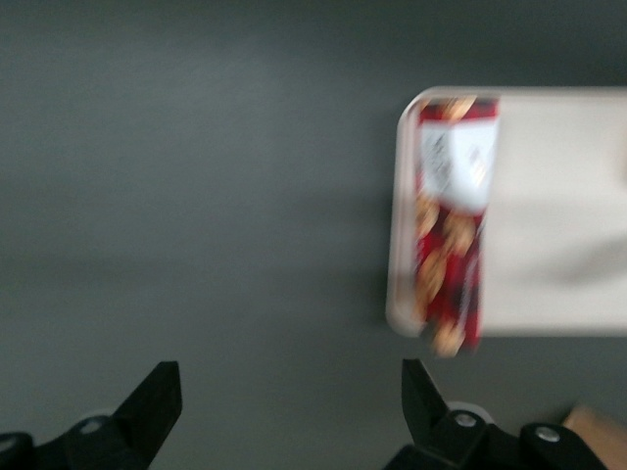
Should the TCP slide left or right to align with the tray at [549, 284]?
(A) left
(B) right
B
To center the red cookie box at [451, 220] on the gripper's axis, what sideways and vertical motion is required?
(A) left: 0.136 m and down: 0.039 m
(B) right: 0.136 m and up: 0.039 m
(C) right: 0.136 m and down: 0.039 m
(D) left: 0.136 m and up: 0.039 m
B
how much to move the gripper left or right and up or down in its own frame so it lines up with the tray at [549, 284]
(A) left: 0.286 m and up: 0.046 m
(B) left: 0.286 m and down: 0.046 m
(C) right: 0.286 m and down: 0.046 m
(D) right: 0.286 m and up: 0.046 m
C
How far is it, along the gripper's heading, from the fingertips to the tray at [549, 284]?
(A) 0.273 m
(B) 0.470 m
A
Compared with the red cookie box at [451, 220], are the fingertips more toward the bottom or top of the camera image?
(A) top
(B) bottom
B
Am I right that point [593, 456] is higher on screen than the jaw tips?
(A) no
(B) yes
A
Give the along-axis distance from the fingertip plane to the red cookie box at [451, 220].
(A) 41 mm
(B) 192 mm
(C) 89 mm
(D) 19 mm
B
